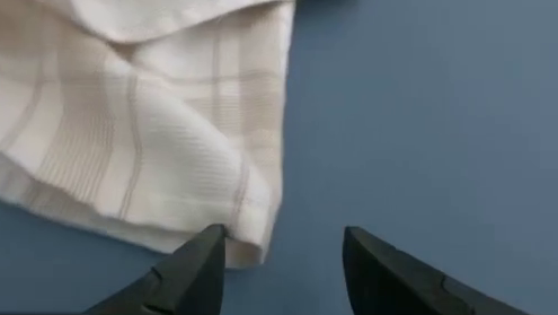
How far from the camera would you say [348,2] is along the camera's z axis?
0.227 meters

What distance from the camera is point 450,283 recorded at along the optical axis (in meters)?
0.072

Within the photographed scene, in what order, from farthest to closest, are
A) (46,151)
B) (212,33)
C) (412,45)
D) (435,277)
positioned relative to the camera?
(412,45) → (212,33) → (46,151) → (435,277)

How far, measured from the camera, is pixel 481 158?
195mm

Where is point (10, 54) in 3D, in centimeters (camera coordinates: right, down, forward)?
(-10.5, -4.0, 13.8)

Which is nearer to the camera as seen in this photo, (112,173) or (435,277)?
(435,277)

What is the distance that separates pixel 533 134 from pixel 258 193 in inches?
6.78

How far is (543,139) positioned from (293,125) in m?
0.150

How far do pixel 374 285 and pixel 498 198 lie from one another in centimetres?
13.2

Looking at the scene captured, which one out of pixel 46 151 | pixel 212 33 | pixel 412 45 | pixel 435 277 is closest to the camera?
pixel 435 277

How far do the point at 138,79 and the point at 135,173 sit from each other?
0.036 meters

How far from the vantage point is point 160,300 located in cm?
5.9

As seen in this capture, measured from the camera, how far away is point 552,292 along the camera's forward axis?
0.166 metres

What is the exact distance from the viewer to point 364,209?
0.524 feet

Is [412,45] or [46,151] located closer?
[46,151]

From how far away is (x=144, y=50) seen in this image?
153 mm

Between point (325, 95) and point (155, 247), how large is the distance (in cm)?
10.9

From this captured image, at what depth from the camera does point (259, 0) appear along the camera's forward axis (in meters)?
0.172

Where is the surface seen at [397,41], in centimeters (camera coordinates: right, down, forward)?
(6.8, -6.7, 22.2)

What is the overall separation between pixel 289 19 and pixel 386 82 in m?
0.062

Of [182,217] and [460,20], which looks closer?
[182,217]

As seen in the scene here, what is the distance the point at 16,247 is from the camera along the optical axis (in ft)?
0.375

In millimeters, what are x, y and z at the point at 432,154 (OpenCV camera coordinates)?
(75, -1, 186)
